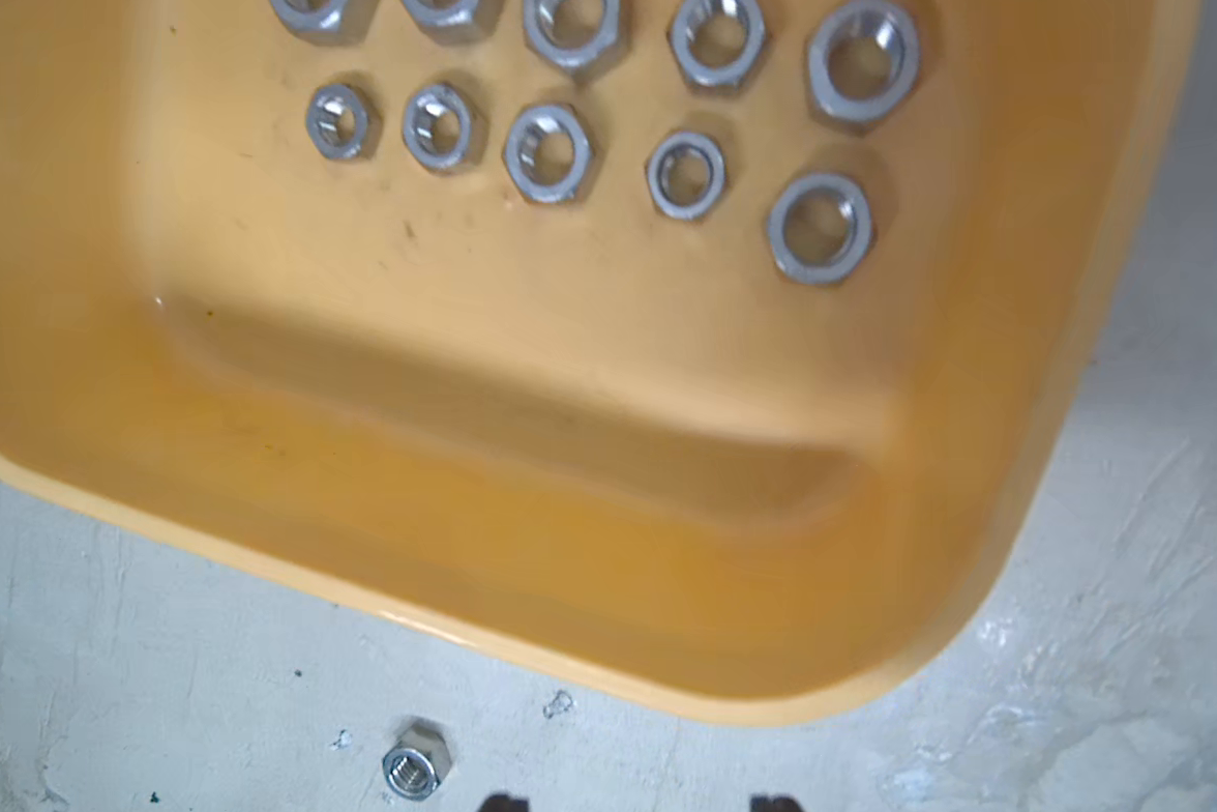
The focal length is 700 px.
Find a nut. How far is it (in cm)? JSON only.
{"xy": [418, 763], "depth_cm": 22.9}
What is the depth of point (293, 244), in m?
0.20
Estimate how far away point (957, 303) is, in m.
0.17
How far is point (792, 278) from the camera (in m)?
0.18
